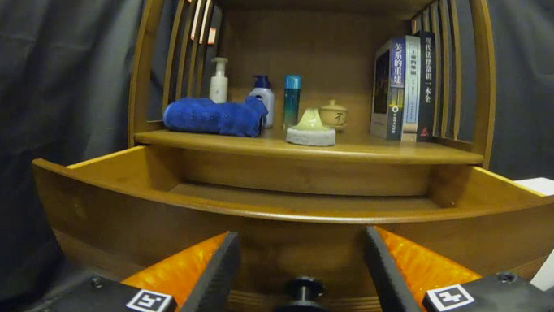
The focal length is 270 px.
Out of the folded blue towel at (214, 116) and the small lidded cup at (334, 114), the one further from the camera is the small lidded cup.
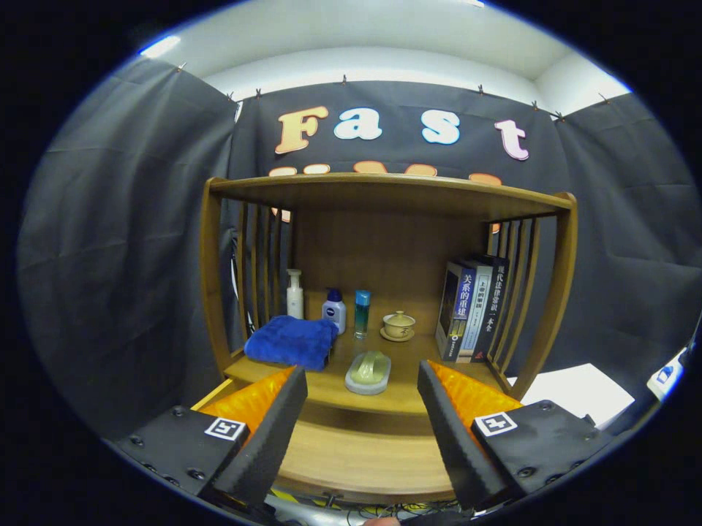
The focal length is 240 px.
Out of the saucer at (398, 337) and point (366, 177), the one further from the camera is the saucer at (398, 337).
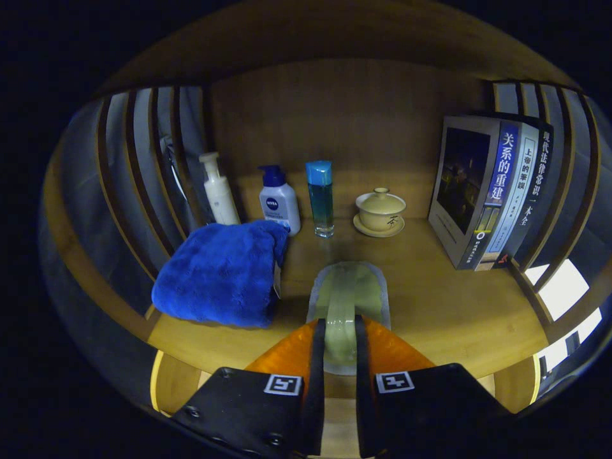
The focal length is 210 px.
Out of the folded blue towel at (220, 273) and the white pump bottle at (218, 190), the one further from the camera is the white pump bottle.
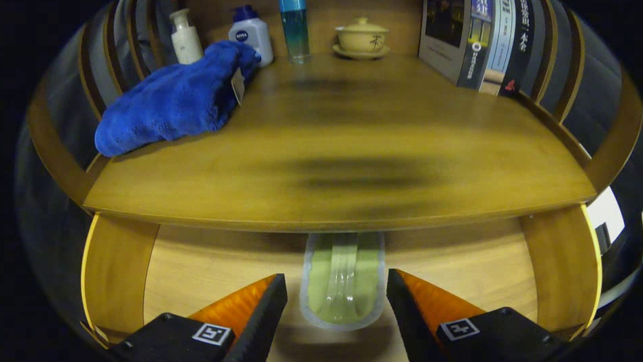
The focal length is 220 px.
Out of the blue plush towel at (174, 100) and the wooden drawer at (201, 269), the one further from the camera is the wooden drawer.
